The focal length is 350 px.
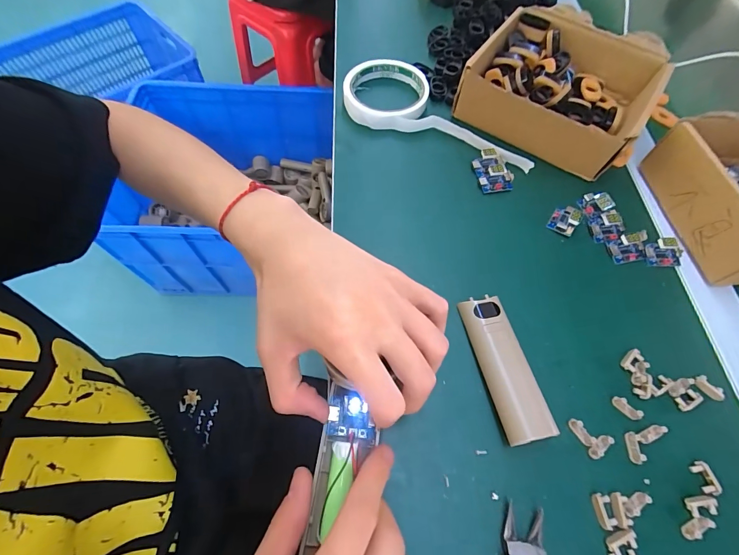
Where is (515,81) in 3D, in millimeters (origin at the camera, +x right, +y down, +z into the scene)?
(151, -203, 364)

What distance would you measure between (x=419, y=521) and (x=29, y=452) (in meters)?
0.247

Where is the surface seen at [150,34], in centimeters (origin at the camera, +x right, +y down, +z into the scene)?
(-69.4, -76.7, 111.3)

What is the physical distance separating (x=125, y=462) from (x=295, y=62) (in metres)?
1.088

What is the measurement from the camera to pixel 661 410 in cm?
25.1

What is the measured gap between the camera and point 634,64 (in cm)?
36.8

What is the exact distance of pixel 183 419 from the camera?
0.331 meters

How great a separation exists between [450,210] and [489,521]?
24.8 centimetres

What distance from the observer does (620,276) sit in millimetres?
303

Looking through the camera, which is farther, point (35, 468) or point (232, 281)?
point (232, 281)

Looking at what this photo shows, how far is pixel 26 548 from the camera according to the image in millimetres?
204

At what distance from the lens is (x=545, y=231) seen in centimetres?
32.2

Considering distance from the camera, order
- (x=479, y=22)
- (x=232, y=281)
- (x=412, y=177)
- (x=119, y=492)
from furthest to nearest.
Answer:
(x=232, y=281) → (x=479, y=22) → (x=412, y=177) → (x=119, y=492)

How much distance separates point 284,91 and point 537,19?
70.6 centimetres

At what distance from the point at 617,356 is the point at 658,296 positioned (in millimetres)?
73

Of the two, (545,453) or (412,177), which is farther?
(412,177)

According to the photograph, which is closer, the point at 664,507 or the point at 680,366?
the point at 664,507

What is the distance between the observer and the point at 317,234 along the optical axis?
229 millimetres

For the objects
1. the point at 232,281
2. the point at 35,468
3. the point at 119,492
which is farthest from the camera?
the point at 232,281

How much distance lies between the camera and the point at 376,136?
37.7 centimetres

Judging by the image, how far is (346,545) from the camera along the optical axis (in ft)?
0.516

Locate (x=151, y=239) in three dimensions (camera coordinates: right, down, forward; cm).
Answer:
(-47.3, -8.3, 76.3)

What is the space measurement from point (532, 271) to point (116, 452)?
0.361 metres
